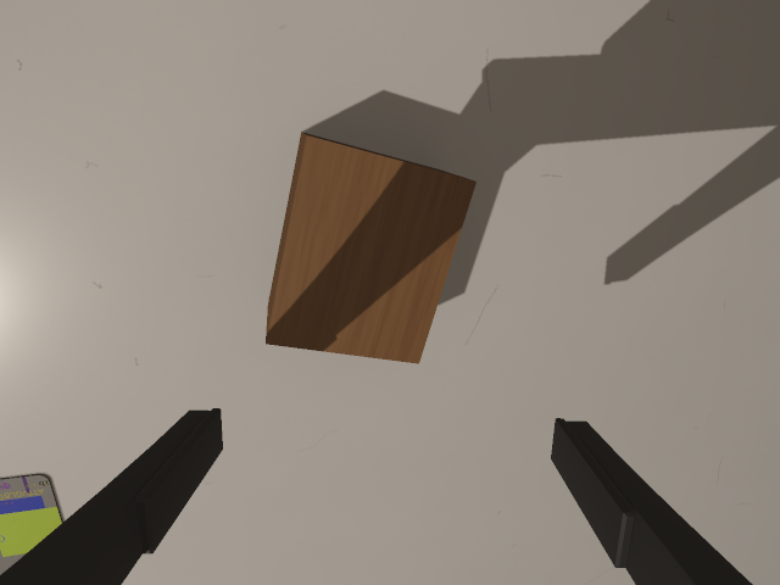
**What is the full left/right, up/down, forward/back move of the jaws toward the block?**
0in to the left / 2in up / 1in forward.

**In gripper-forward terms, how far away is the point at (187, 113) from the tips?**
1in.

**In camera terms, does the TCP go up or down to point at the point at (187, 113)?**
Up.

